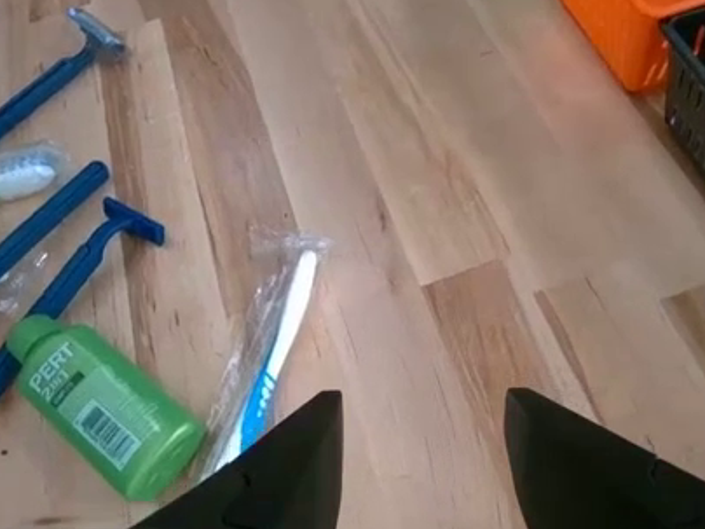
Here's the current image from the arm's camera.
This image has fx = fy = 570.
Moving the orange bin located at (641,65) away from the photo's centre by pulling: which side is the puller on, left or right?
right

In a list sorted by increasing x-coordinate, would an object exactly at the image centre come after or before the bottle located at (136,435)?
after

